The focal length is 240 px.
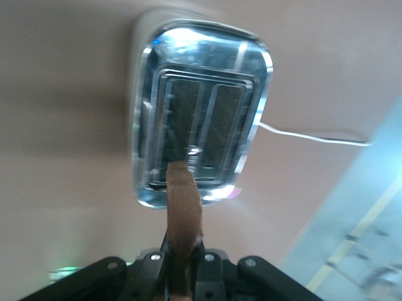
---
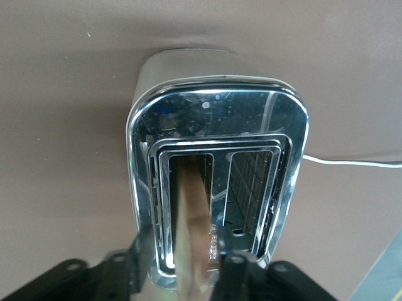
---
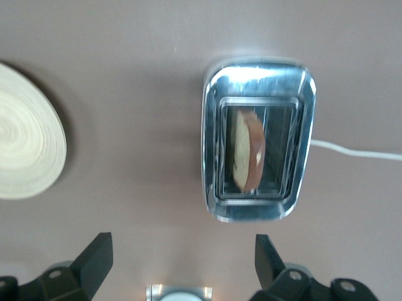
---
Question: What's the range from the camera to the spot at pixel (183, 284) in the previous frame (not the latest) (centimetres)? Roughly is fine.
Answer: 15

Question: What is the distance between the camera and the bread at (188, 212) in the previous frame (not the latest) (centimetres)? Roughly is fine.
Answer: 15

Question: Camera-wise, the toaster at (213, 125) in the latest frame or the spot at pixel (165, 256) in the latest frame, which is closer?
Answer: toaster at (213, 125) in the latest frame

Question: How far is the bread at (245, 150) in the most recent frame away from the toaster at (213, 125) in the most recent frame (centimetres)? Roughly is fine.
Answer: 6

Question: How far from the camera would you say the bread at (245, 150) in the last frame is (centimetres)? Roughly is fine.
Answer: 31

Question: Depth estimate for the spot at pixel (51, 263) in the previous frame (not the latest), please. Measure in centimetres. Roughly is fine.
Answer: 48

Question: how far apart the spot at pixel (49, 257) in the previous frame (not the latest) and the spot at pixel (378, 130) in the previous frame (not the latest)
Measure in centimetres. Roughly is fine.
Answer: 68

